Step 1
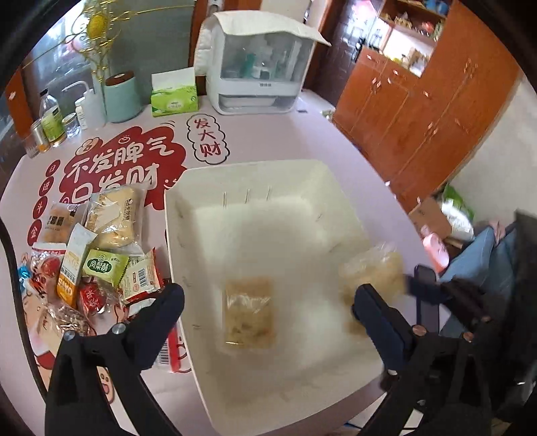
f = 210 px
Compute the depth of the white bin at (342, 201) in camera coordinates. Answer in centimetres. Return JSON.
{"result_cm": 28.9}

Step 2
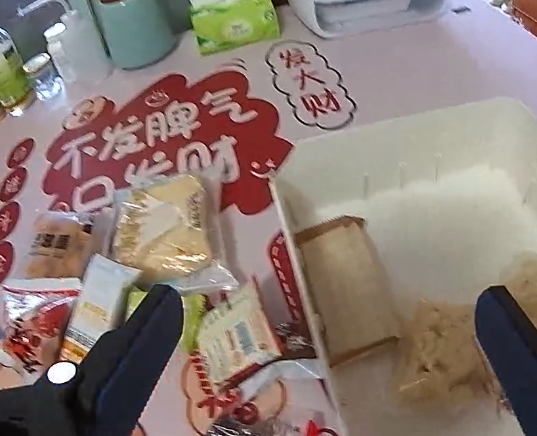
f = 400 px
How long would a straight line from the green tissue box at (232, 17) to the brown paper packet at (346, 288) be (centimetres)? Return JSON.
{"result_cm": 44.5}

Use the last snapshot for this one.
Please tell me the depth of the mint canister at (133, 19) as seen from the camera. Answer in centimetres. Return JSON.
{"result_cm": 53.7}

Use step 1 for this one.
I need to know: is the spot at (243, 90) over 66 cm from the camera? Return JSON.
{"result": false}

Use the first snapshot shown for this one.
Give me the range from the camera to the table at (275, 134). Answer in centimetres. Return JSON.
{"result_cm": 48.2}

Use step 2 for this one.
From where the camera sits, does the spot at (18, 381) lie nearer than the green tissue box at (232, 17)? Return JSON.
{"result": true}

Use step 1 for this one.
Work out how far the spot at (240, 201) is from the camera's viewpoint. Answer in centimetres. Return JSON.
{"result_cm": 33.6}

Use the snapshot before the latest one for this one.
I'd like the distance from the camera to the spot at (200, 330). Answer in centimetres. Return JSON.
{"result_cm": 22.4}

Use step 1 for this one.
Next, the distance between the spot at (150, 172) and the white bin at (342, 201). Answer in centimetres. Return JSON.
{"result_cm": 34.8}

